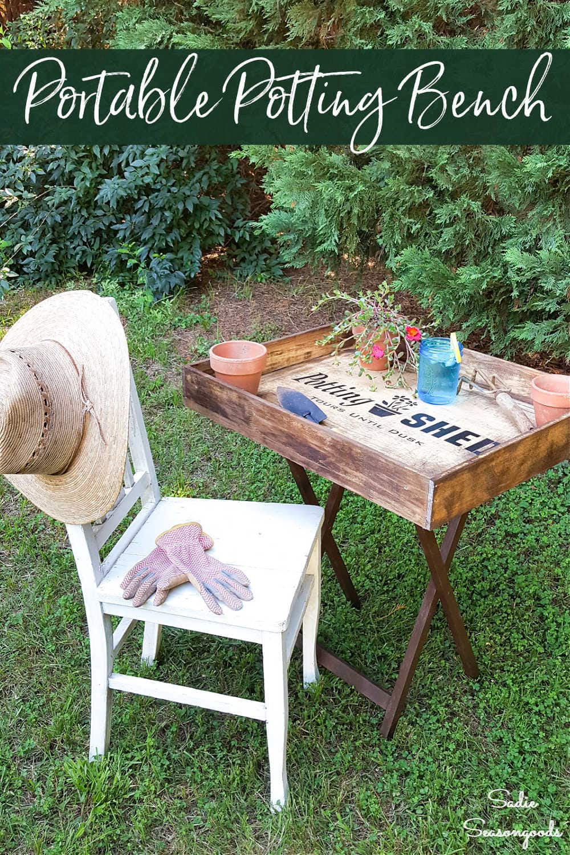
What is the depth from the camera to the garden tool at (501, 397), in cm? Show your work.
Opposite edges: (459, 376), (534, 425)
True span parallel to the image plane ≈ 23.7 cm
Span in pixels = √((534 - 459)² + (425 - 376)²) = 90 px
Focal length ≈ 710 px
Distance from the camera = focal length · true span / span in pixels = 710 · 23.7 / 90 = 187.0 cm
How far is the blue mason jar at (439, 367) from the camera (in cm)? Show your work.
Opposite edges: (441, 337), (437, 405)
True span parallel to the image plane ≈ 18.1 cm
Span in pixels = √((441 - 437)² + (405 - 337)²) = 68 px
Distance from the camera = focal length · true span / span in pixels = 710 · 18.1 / 68 = 189.0 cm
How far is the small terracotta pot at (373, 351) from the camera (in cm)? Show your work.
Opposite edges: (365, 328), (365, 370)
True span parallel to the image plane ≈ 12.2 cm
Span in pixels = 370 - 328 = 42 px
Distance from the camera = focal length · true span / span in pixels = 710 · 12.2 / 42 = 206.2 cm
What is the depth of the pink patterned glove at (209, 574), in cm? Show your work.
Opposite edges: (154, 597), (253, 597)
True span parallel to the image plane ≈ 24.7 cm
Span in pixels = 253 - 154 = 99 px
Distance from the camera = focal length · true span / span in pixels = 710 · 24.7 / 99 = 177.1 cm
